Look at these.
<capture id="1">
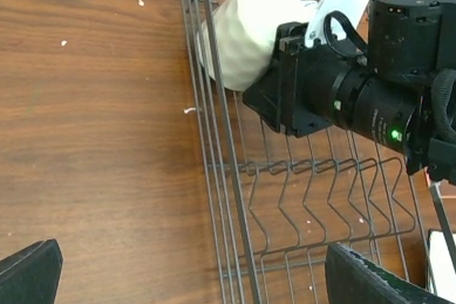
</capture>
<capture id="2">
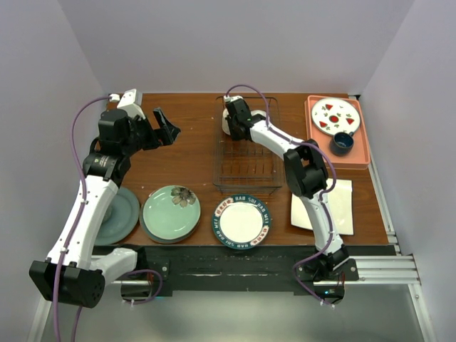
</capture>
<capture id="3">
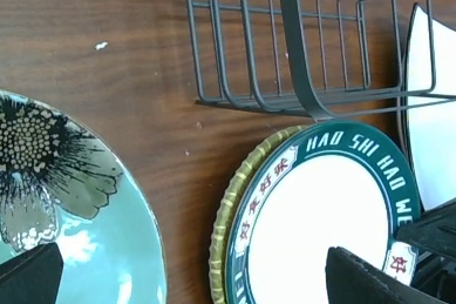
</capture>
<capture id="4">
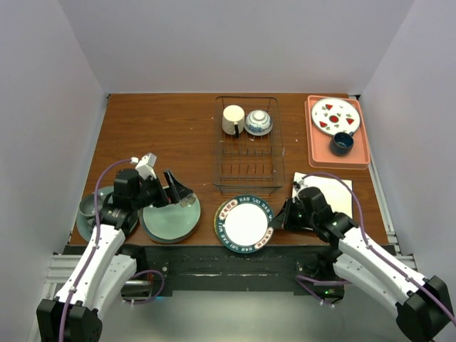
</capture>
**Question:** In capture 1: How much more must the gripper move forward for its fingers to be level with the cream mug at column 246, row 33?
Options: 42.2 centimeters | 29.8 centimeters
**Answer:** 29.8 centimeters

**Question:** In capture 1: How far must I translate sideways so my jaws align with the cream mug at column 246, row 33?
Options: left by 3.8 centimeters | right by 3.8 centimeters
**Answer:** right by 3.8 centimeters

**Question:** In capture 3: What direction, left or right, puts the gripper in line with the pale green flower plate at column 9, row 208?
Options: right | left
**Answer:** left

